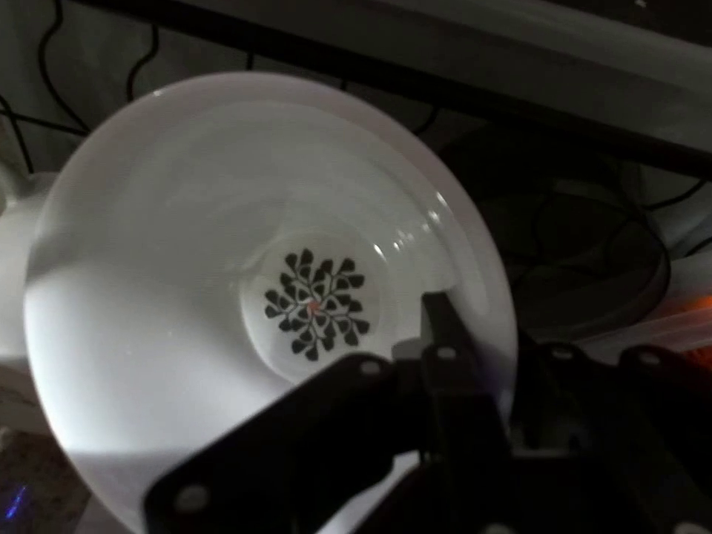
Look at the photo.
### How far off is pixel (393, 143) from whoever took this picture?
13.4 centimetres

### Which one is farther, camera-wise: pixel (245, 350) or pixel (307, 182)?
pixel (245, 350)

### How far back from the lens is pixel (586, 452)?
9.0 centimetres

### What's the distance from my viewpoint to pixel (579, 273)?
26.4 centimetres

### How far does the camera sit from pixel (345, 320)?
20.0 centimetres

